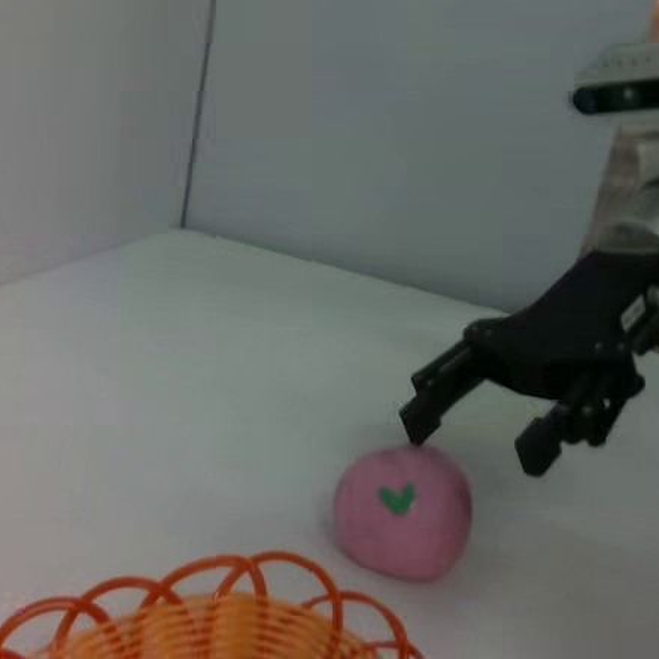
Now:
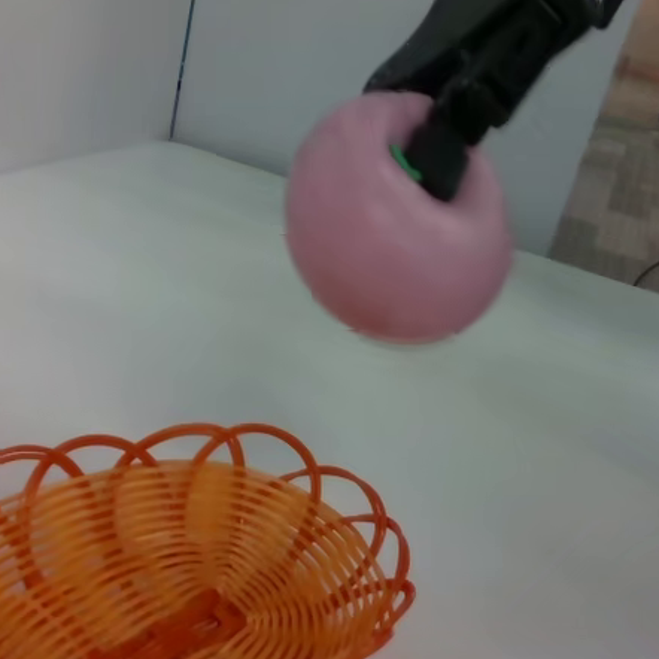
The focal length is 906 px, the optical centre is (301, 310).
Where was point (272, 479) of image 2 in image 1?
[293, 607]
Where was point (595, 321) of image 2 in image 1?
hidden
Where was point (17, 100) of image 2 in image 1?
[34, 209]
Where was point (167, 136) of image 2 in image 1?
[178, 224]
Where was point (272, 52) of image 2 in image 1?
[277, 140]
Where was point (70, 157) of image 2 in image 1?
[87, 255]
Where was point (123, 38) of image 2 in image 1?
[133, 139]
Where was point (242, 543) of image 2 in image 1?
out of view
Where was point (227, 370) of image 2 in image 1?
[247, 475]
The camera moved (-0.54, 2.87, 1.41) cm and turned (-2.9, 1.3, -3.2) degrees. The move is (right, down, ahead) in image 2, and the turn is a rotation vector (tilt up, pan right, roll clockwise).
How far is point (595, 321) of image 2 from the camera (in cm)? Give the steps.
In image 1: hidden, so can't triangulate
Depth by eye ≈ 63.8 cm
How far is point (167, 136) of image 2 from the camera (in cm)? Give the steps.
In image 1: (178, 224)
Lens distortion: small
Corrected for the turn = (178, 224) rotated by (2.9, -1.3, 3.2) degrees = (162, 170)
Shift in y = 170 − 136 = 34 px
Pixels from centre = 170 − 310 = -140 px
Depth = (focal length × move down − pixels from centre × move ahead) / shift = (906 × 2.87 − (-140) × 1.41) / 34 = (2600.22 − (-197.4)) / 34 = 2797.62 / 34 = 82.3 cm
